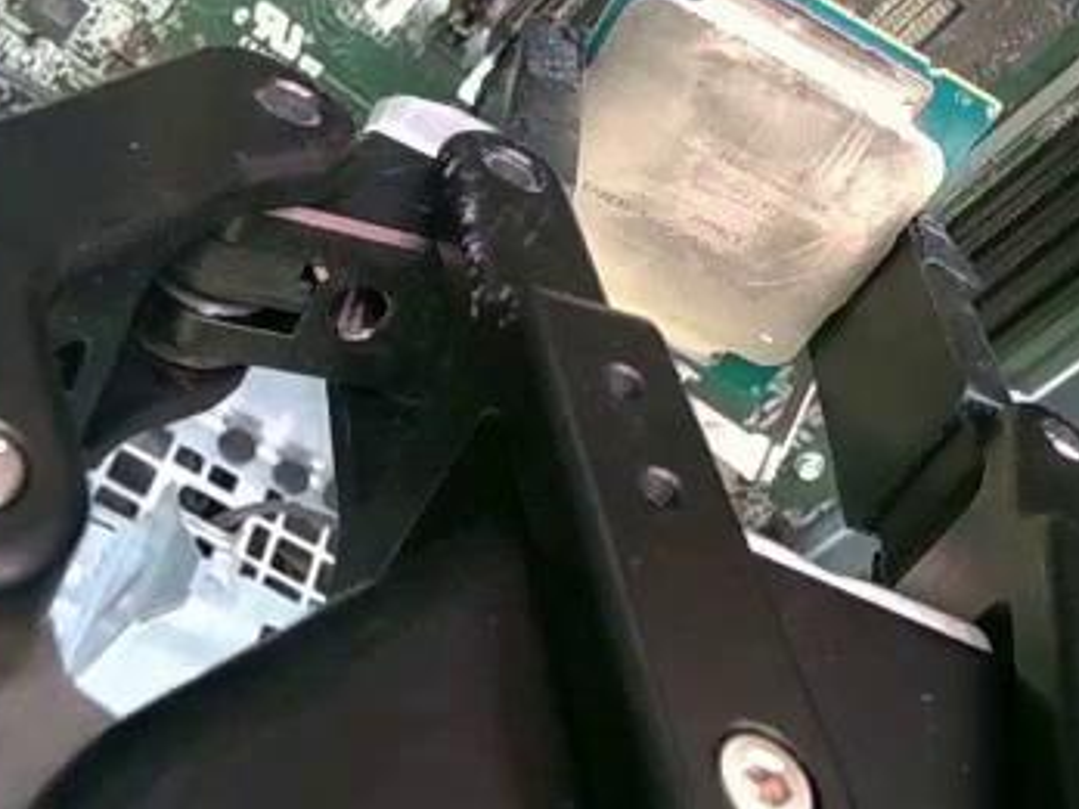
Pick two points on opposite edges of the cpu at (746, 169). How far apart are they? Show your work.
Real span ≈ 4.2 cm
Edges: (584, 73), (885, 252)
Apparent span = sqrt((885 - 584)^2 + (252 - 73)^2) = 350 px
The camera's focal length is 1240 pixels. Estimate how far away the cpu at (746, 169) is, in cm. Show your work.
Distance from the camera = focal length * real span / apparent span = 1240 * 4.2 / 350 = 14.9 cm
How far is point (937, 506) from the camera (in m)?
0.121
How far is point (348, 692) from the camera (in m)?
0.063
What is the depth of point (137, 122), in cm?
9.2
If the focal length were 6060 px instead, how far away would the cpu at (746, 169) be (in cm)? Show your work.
Distance from the camera = focal length * real span / apparent span = 6060 * 4.2 / 350 = 72.7 cm
